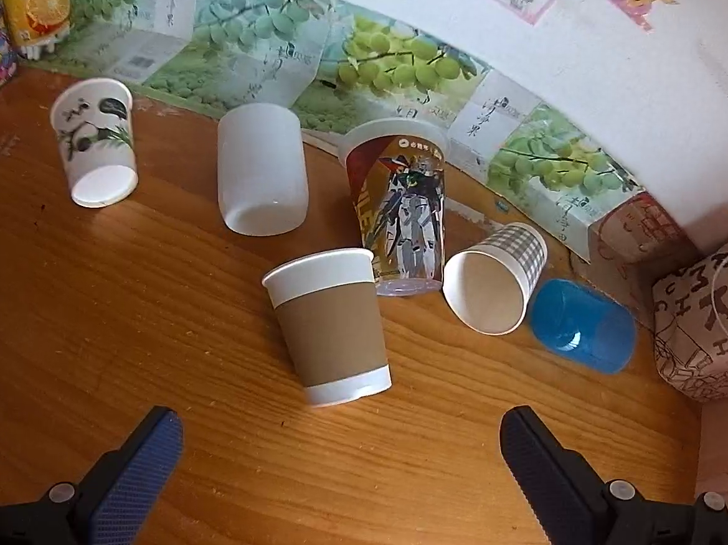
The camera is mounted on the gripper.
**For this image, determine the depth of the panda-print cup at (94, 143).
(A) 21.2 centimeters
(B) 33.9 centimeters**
A

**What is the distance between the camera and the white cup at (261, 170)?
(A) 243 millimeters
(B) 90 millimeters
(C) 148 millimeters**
A

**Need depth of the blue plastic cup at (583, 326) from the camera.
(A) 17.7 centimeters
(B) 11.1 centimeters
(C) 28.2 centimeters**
C

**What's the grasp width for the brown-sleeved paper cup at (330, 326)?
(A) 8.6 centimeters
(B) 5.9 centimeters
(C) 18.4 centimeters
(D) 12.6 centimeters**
B

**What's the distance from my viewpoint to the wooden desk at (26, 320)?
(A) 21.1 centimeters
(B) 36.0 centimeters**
A

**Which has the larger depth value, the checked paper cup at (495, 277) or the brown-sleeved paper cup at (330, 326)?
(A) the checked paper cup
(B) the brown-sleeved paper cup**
A

